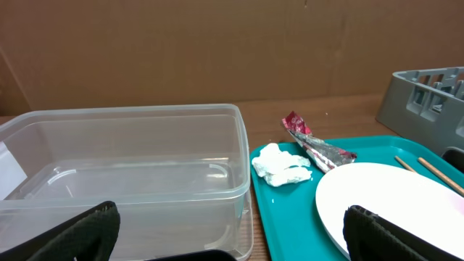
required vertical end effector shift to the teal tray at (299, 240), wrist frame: down by 16 cm
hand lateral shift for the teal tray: right by 8 cm
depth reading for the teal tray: 27 cm
